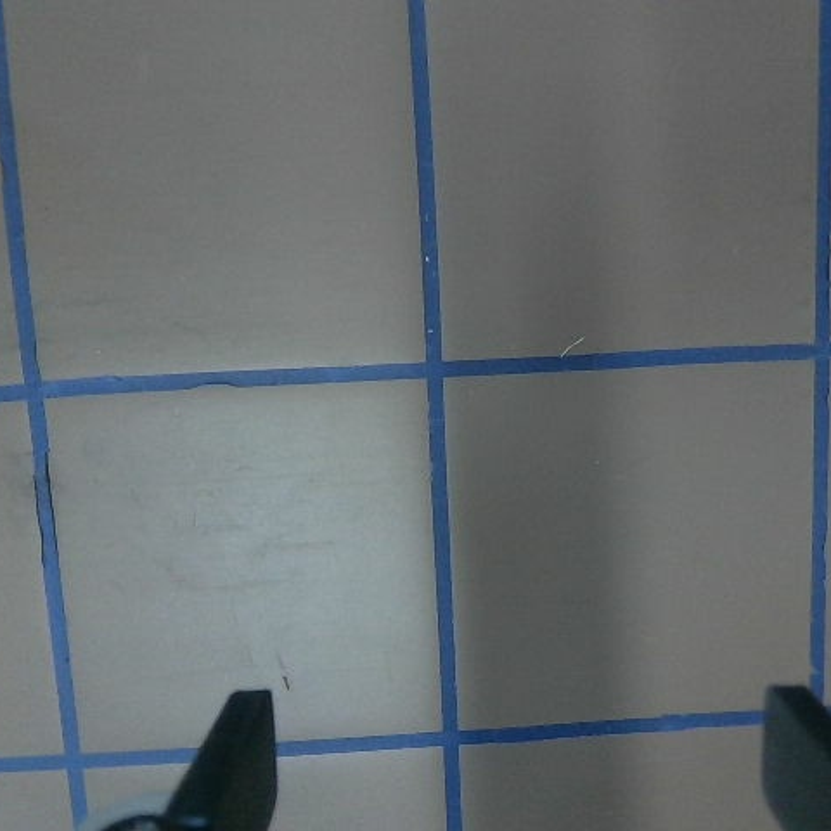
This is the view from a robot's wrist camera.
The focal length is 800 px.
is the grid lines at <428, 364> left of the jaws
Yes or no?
Yes

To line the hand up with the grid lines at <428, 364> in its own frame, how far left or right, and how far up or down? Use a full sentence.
Aligning the claw with the grid lines at <428, 364> in the tool frame takes 27 mm to the left and 55 mm up.

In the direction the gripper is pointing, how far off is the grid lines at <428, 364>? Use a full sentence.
The forward offset of the grid lines at <428, 364> from the gripper's fingertips along the gripper's axis is 335 mm.

